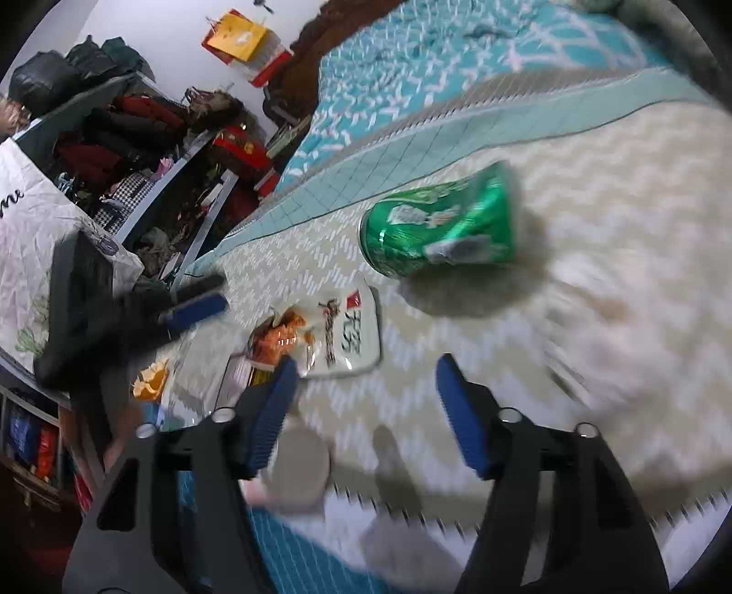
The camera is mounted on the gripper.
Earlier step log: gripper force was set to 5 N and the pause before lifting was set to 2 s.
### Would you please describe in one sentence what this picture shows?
A gripper with blue-padded fingers is held over a patterned bed cover with a drink can, a snack wrapper and other small items lying on it, while cluttered shelves stand in the background.

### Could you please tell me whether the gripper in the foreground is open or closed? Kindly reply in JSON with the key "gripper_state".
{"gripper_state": "open"}

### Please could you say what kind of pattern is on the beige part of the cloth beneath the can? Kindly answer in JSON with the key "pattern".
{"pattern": "zigzag"}

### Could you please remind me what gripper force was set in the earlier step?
The gripper force was set to 5 N.

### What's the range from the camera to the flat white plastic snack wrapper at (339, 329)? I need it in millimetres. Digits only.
212

